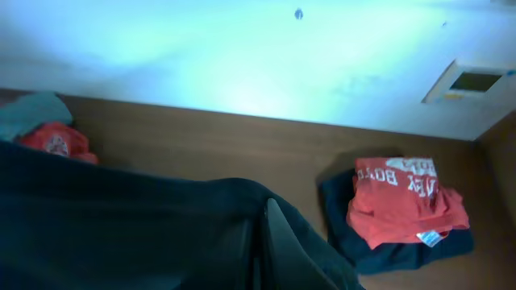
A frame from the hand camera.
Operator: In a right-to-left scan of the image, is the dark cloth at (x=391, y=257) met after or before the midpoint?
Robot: before
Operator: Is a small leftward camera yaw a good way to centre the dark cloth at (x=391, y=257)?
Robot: no
